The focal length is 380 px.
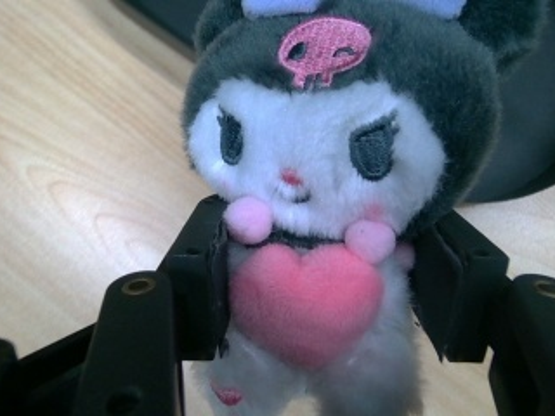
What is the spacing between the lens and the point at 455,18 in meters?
0.068

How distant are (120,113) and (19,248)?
8.6 cm

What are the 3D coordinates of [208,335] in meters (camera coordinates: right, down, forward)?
(-0.013, 0.024, 0.071)

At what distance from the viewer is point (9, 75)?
0.204 metres

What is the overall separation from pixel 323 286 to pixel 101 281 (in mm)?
162

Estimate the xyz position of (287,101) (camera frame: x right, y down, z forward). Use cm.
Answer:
(0.2, -1.8, 6.4)

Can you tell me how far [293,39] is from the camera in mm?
66

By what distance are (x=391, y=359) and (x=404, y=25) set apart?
5.7 cm

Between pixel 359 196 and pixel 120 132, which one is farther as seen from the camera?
pixel 120 132

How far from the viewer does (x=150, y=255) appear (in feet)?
0.626

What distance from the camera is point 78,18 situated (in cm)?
20.4

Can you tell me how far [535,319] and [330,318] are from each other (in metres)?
0.031

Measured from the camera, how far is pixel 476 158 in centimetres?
6.1

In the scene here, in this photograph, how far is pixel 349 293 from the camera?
6.3 centimetres

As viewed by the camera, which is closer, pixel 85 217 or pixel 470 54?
pixel 470 54

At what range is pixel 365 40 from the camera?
2.44 inches

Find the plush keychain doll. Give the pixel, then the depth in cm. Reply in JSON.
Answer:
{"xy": [328, 182], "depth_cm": 6.3}
